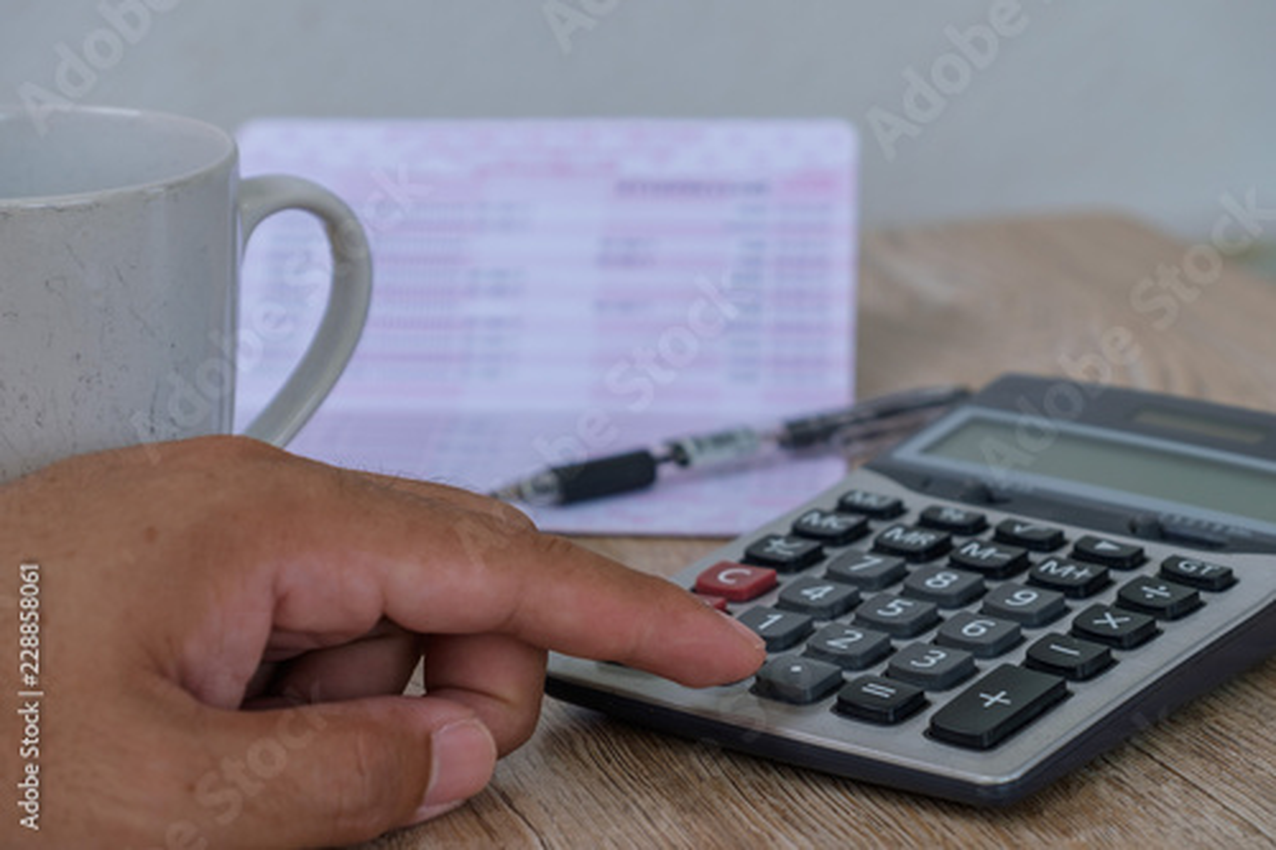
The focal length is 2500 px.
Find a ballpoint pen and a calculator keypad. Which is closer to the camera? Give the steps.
Ballpoint pen: at (733, 447), depth ≈ 64.4 cm
Calculator keypad: at (948, 613), depth ≈ 49.5 cm
Depths: 49.5 < 64.4
Answer: calculator keypad
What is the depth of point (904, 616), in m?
0.487
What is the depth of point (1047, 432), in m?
0.575
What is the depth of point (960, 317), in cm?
78.1
